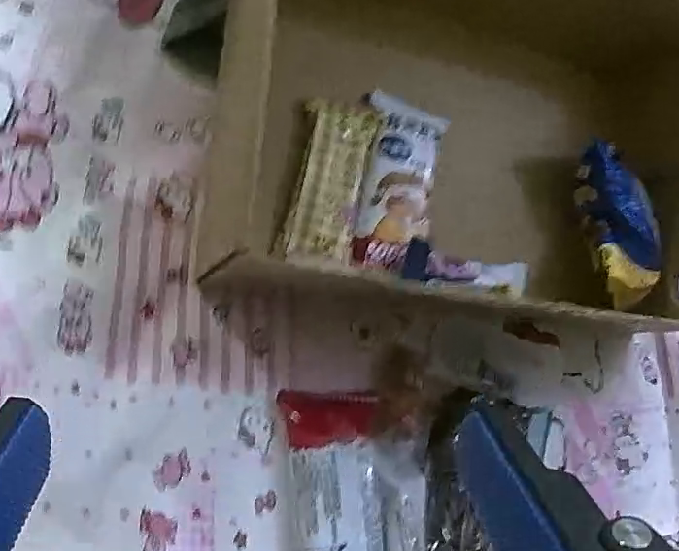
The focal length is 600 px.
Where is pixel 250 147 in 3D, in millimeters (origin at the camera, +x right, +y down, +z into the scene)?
(-27, -39, 178)

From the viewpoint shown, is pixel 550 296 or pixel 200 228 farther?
pixel 550 296

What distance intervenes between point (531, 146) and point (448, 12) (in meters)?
0.093

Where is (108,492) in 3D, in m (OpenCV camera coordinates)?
(-0.086, 0.084, 0.205)

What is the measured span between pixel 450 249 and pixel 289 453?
132mm

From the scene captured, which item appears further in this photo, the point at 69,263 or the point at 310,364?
the point at 310,364

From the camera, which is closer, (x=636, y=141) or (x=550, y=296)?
(x=550, y=296)

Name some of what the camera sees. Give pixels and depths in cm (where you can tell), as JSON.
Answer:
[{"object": "white snack pack", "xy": [400, 181], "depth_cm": 28.6}, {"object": "beige wafer bar", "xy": [327, 177], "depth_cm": 27.3}, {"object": "blue-and-yellow bag", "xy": [619, 220], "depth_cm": 31.2}, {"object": "open cardboard box", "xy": [240, 94]}]

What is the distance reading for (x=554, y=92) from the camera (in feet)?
1.163

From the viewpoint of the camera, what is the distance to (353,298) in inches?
10.98

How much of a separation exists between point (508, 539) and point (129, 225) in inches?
8.34

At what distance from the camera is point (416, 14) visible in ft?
1.059

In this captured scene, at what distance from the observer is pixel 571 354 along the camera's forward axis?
1.072 feet

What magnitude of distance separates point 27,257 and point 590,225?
293 mm

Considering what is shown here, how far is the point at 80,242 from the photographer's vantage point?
23.9 centimetres

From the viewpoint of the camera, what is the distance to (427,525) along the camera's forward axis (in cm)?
23.4

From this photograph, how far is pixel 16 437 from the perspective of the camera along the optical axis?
9.2 centimetres

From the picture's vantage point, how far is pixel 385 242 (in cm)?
28.0
